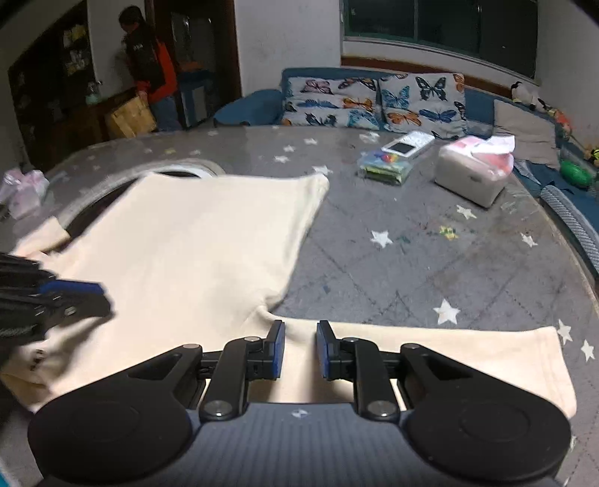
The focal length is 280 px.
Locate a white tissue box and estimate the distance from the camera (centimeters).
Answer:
(476, 176), 28.1 centimeters

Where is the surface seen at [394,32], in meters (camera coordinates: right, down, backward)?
(0.894, -2.134, -1.854)

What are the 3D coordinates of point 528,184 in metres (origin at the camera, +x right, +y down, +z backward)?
(1.314, -0.427, -1.143)

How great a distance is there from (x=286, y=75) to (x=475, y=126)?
142.1 centimetres

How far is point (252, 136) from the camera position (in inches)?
19.44

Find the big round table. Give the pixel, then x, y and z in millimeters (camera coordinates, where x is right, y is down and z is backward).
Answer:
(431, 262), at (116, 3, -225)

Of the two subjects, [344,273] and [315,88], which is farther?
[315,88]

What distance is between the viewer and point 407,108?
1539mm

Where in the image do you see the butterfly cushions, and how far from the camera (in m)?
[371, 103], 1.597 m

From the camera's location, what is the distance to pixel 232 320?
0.588 ft

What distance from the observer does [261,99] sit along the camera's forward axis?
4.758 feet

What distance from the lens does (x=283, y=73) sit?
1707 millimetres

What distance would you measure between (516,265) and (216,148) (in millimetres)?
485

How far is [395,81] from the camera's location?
1500 mm

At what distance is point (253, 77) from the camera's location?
183.2cm

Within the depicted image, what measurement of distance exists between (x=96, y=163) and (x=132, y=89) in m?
2.06

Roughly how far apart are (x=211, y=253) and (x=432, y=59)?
2.61 m

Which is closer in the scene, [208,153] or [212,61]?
[208,153]

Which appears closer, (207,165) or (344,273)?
(344,273)

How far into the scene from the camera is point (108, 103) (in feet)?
5.30
